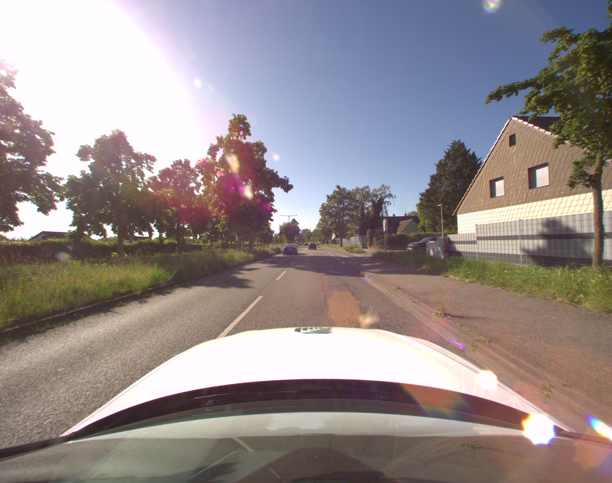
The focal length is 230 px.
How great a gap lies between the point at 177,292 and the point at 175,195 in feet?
110

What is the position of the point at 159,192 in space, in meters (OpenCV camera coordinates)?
(-18.98, -5.88, 28.79)

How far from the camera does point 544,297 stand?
15.8 ft

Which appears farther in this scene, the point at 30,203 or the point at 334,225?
the point at 334,225

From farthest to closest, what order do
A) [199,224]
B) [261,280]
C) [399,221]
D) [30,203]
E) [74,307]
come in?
[399,221], [199,224], [30,203], [261,280], [74,307]

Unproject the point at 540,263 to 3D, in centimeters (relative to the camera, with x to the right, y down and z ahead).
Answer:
(875, 86, 870)

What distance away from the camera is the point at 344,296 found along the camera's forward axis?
21.2 ft

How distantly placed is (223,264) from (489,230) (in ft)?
47.7

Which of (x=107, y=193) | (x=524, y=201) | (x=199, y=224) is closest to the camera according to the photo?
(x=524, y=201)

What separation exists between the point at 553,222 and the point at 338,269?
28.8 ft

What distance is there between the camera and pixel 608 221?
263 inches

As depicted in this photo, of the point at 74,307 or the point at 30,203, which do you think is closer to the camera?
the point at 74,307

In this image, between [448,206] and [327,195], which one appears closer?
[448,206]

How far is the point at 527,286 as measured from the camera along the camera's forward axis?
5.28 metres

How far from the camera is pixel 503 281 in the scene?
19.1ft

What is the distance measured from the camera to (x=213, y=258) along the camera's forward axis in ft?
44.4

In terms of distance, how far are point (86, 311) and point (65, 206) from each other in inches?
1063

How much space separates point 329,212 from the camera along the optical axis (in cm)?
4183

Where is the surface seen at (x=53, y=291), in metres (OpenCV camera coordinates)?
(-6.32, 1.24, 5.63)

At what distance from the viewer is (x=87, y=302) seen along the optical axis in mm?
5627

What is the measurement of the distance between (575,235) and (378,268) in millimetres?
6753

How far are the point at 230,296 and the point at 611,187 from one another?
14.9 metres

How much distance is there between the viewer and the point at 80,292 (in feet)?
19.7
